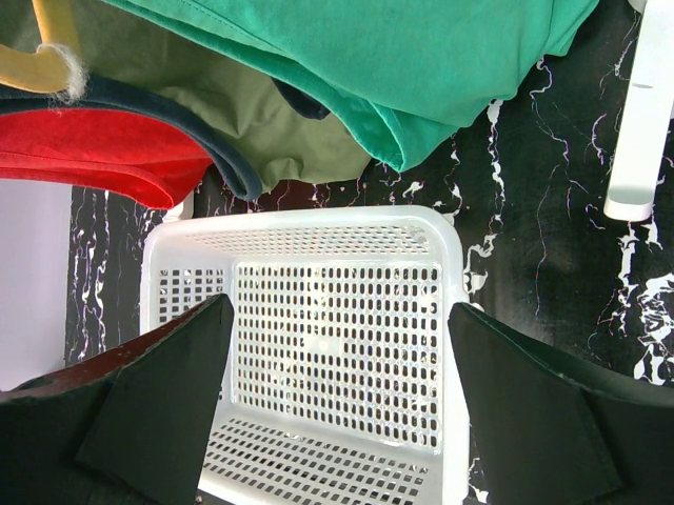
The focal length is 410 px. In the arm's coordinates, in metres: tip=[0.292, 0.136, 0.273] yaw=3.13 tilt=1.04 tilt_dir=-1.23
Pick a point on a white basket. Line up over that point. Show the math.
White basket: pixel (342, 407)
Where the gripper would land: (487, 295)
Offset right in the picture: about -0.150 m
Offset up in the picture: about -0.119 m
Picture right, in the arm's axes = (cos(yaw), sin(yaw)) = (cos(3.13), sin(3.13)) = (-1.000, 0.012)
Picture up, in the arm's axes = (-sin(yaw), cos(yaw)) = (-0.012, -1.000)
Move = offset right * picture right + offset up * picture up = -0.150 * (-1.000, 0.012) + (-0.119) * (-0.012, -1.000) = (0.151, 0.117) m
Goal = tip + move = (0.292, 0.136) + (0.151, 0.117) = (0.443, 0.253) m
Length of the move = sqrt(0.151^2 + 0.117^2) = 0.191 m
Lined up to begin with (within 0.02 m)? 0.191 >= 0.02, so no
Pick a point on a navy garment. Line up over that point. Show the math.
Navy garment: pixel (106, 94)
Where the gripper would land: (487, 295)
Offset right in the picture: about -0.184 m
Offset up in the picture: about 0.135 m
Picture right, in the arm's axes = (cos(yaw), sin(yaw)) = (cos(3.13), sin(3.13)) = (-1.000, 0.012)
Picture up, in the arm's axes = (-sin(yaw), cos(yaw)) = (-0.012, -1.000)
Move = offset right * picture right + offset up * picture up = -0.184 * (-1.000, 0.012) + 0.135 * (-0.012, -1.000) = (0.182, -0.137) m
Goal = tip + move = (0.292, 0.136) + (0.182, -0.137) = (0.474, -0.001) m
Length of the move = sqrt(0.182^2 + (-0.137)^2) = 0.228 m
Lined up to begin with (within 0.02 m)? 0.228 >= 0.02, so no
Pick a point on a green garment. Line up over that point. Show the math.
Green garment: pixel (408, 71)
Where the gripper would land: (487, 295)
Offset right in the picture: about -0.001 m
Offset up in the picture: about 0.127 m
Picture right, in the arm's axes = (cos(yaw), sin(yaw)) = (cos(3.13), sin(3.13)) = (-1.000, 0.012)
Picture up, in the arm's axes = (-sin(yaw), cos(yaw)) = (-0.012, -1.000)
Move = offset right * picture right + offset up * picture up = -0.001 * (-1.000, 0.012) + 0.127 * (-0.012, -1.000) = (-0.001, -0.127) m
Goal = tip + move = (0.292, 0.136) + (-0.001, -0.127) = (0.291, 0.009) m
Length of the move = sqrt((-0.001)^2 + (-0.127)^2) = 0.127 m
Lined up to begin with (within 0.02 m)? 0.127 >= 0.02, so no
